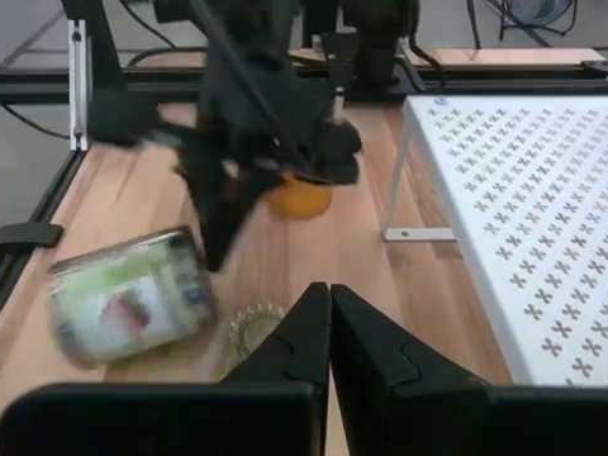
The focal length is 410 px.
Along the camera's viewing axis, pixel 184,137 is ten inches out.
The 3D distance between pixel 139,375 and pixel 272,170 comes to seven inches.
Pixel 436,328 sits deeper in the scene than pixel 278,36, by four inches.
